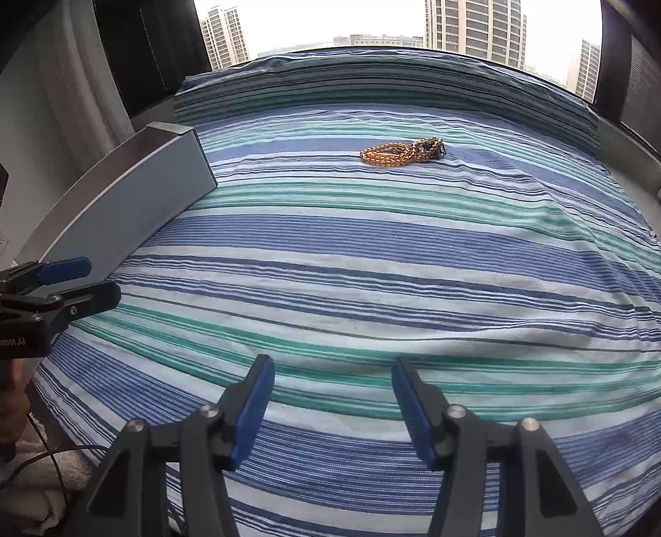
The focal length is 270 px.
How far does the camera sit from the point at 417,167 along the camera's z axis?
32.4 cm

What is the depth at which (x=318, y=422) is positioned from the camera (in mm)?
154

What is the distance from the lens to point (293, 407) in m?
0.162

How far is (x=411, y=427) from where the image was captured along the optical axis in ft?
0.267

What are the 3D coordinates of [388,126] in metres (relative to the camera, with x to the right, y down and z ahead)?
(0.102, -0.259, 0.421)

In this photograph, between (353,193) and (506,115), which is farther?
(506,115)

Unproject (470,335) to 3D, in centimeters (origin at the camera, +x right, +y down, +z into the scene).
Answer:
(10.6, 4.9, 17.5)

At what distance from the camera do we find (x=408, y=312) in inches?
7.81

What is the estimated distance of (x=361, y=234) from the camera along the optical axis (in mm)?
255

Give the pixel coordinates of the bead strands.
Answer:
[400,154]

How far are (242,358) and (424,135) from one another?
1.382 ft

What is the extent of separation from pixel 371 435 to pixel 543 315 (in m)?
0.180

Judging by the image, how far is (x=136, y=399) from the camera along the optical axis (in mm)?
169

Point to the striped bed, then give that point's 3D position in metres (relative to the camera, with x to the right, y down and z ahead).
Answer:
(422, 267), at (0.081, -0.001, 0.222)

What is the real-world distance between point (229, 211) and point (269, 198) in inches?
2.09

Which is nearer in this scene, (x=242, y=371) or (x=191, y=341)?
(x=242, y=371)

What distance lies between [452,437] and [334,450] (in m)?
0.107

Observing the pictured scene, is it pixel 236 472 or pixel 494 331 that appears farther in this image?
pixel 494 331

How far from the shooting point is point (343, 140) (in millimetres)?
396
